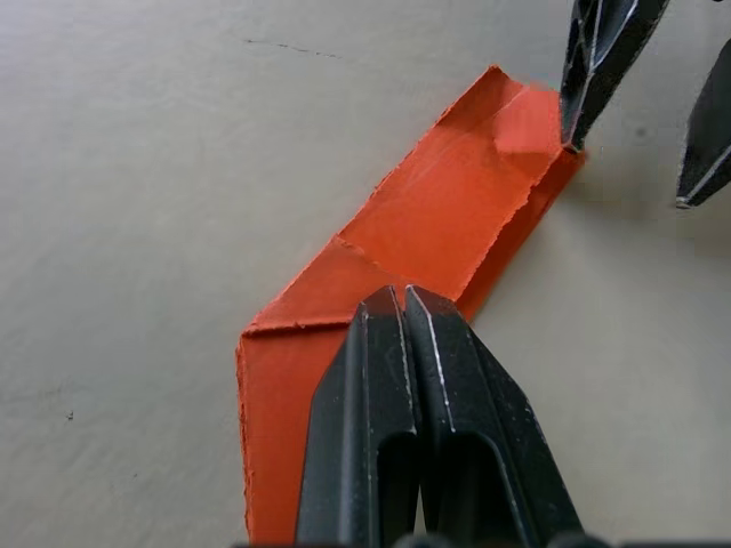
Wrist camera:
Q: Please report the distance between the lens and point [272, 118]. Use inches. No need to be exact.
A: 5
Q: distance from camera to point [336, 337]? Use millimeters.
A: 97
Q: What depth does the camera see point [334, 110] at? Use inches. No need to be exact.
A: 5
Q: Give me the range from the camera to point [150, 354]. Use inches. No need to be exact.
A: 4
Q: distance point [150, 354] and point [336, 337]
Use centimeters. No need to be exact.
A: 4
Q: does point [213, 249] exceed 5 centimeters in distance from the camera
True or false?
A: true
